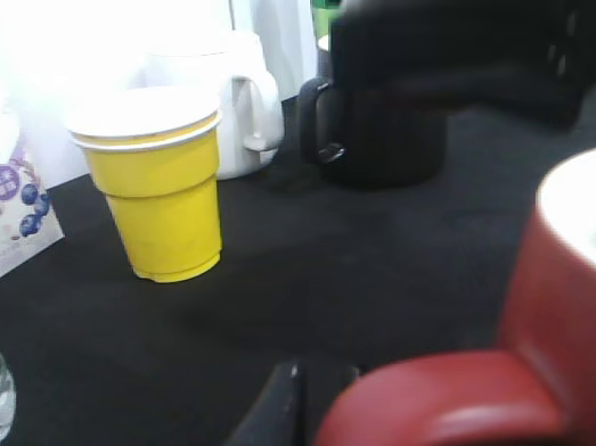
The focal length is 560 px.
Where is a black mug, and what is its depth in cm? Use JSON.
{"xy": [374, 131], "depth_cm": 35.1}
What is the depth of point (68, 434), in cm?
20.3
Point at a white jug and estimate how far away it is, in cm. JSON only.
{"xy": [236, 108], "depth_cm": 38.2}
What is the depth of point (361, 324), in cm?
24.6
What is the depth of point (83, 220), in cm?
35.5
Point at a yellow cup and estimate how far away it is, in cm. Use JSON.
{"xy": [156, 188], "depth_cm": 25.7}
